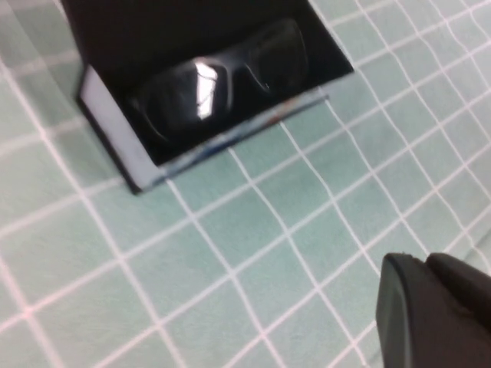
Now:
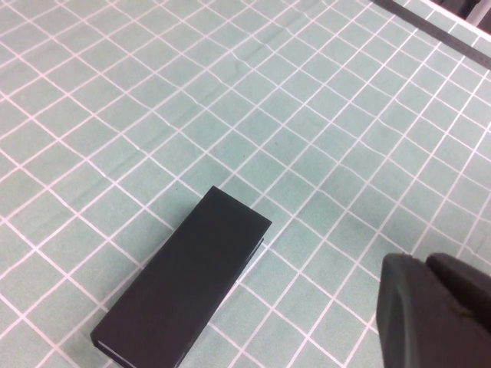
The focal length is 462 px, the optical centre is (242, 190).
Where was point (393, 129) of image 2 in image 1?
[479, 30]
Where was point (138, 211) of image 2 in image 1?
out of view
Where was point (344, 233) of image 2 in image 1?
[403, 109]
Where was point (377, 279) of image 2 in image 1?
[425, 174]
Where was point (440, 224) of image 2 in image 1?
out of view
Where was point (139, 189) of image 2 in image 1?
out of view
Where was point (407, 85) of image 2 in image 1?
out of view
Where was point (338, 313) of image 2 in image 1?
[374, 191]
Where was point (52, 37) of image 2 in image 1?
out of view
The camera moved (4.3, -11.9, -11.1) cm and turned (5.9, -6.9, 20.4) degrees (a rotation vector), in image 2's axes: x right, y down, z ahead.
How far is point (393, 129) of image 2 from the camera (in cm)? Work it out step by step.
In image 1: (479, 30)
Lens distortion: small
With the camera's turn undone = (479, 30) rotated by (-5.9, 6.9, -20.4) degrees = (475, -11)
Parallax in y = -11 - 129 = -140 px
Pixels from centre = -11 - 190 = -201 px
Depth = (focal length * move down - pixels from centre * move ahead) / parallax = (462 * (-11.9) - (-201) * (-11.1)) / (-140) = (-5497.8 - 2231.1) / (-140) = -7728.9 / (-140) = 55.2 cm
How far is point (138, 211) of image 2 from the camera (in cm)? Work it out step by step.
In image 1: out of view, so can't triangulate
Depth: about 44.4 cm
